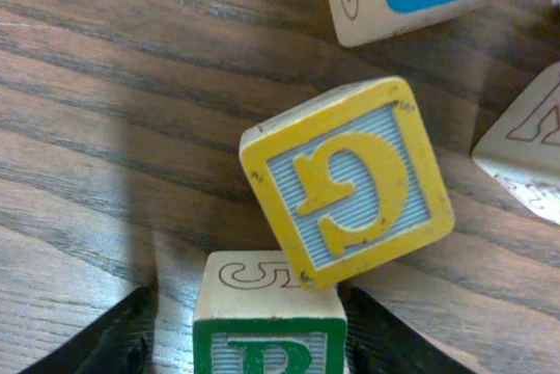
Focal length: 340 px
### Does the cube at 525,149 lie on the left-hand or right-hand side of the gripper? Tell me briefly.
To grasp the cube at 525,149, the jaws have to slide right.

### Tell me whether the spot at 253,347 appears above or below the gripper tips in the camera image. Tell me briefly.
The spot at 253,347 appears below the gripper tips in the camera image.

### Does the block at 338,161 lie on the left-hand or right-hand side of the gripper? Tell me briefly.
To grasp the block at 338,161, the jaws have to slide right.

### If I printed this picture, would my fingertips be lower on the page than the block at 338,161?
Yes.

